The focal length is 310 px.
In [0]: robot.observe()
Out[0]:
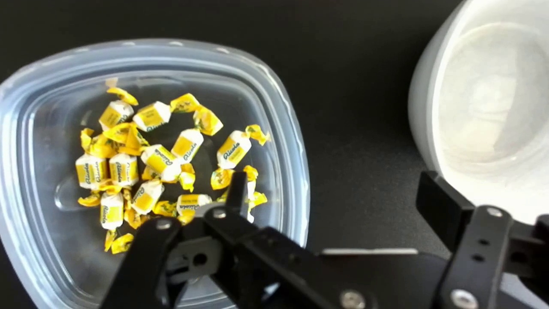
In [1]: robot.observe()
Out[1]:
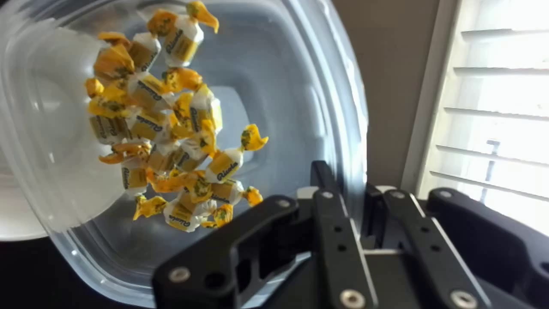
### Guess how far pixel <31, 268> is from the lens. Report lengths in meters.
I'd estimate 0.311m.

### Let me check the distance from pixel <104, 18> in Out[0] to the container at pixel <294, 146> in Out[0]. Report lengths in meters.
approx 0.152m

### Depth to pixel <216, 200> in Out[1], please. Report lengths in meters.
0.189m or so.

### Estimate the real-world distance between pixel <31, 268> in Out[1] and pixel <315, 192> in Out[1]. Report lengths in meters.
Approximately 0.329m.

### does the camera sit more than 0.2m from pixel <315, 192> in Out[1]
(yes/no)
No

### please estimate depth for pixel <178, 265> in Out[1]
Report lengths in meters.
It's roughly 0.088m from the lens.

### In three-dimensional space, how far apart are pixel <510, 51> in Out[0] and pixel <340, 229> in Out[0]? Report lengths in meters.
Looks like 0.176m.

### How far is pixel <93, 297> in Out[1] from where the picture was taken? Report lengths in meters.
Somewhere near 0.357m.

